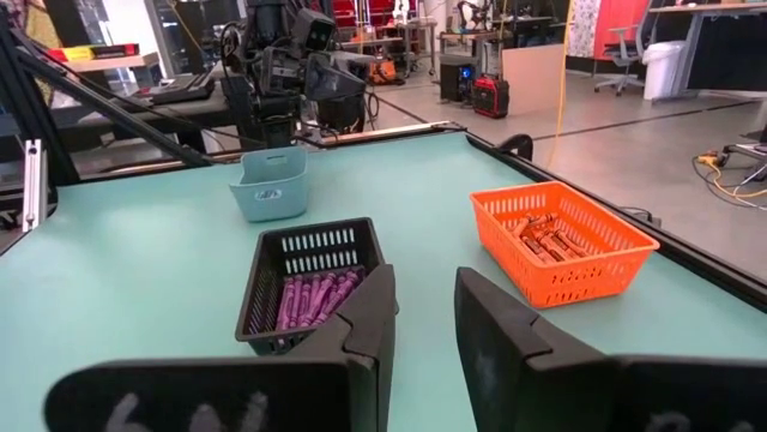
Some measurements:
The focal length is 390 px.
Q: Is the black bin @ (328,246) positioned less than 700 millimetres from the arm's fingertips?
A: Yes.
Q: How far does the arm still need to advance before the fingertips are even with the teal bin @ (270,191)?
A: In the pointing direction, the distance still to close between the jaws and the teal bin @ (270,191) is 40.0 centimetres.
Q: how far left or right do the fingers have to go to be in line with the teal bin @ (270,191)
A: The horizontal offset in the image from the tool tip to the teal bin @ (270,191) is 16.8 centimetres to the left.
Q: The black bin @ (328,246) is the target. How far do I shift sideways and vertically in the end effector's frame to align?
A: The in-plane displacement from the gripper axis to the black bin @ (328,246) amounts to 7.2 centimetres to the left and 11.4 centimetres down.
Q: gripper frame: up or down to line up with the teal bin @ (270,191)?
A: In the gripper's frame, the vertical direction toward the teal bin @ (270,191) is down.
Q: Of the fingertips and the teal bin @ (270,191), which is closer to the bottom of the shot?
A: The fingertips are closer to the bottom edge than the teal bin @ (270,191).
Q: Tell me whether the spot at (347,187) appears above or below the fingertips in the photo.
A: In the photo, the spot at (347,187) is above the fingertips.
